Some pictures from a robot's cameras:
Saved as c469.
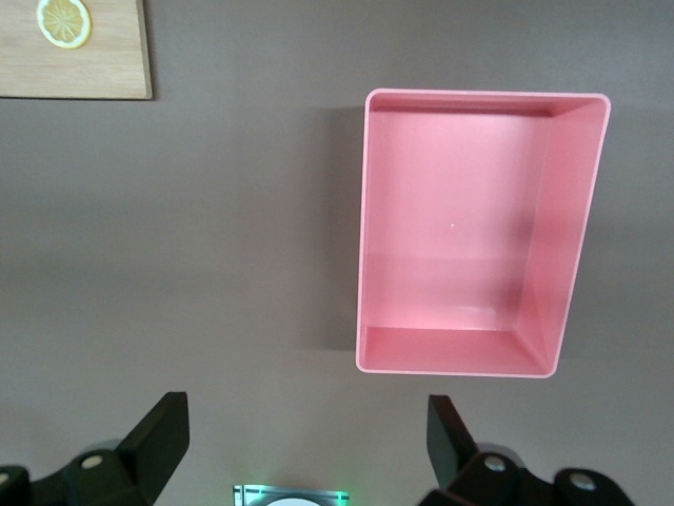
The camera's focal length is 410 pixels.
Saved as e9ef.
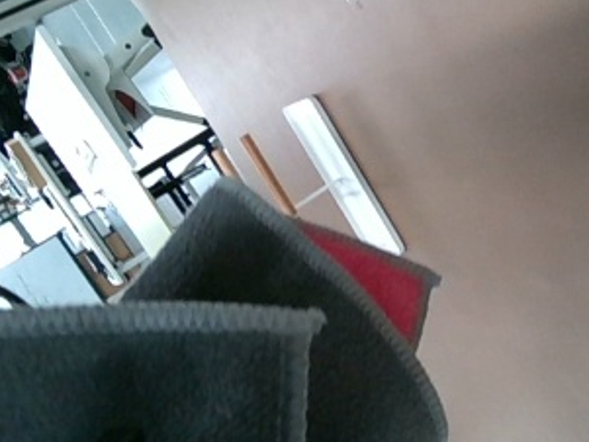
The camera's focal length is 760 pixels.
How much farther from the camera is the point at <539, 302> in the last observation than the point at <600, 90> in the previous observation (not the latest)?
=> 0.301 m.
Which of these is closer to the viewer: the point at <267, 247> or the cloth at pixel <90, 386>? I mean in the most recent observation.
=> The cloth at pixel <90, 386>.
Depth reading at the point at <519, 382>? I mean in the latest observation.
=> 0.934 m.
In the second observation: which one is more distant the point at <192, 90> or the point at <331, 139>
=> The point at <192, 90>.
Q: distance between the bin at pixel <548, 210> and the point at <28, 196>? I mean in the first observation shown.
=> 0.679 m.
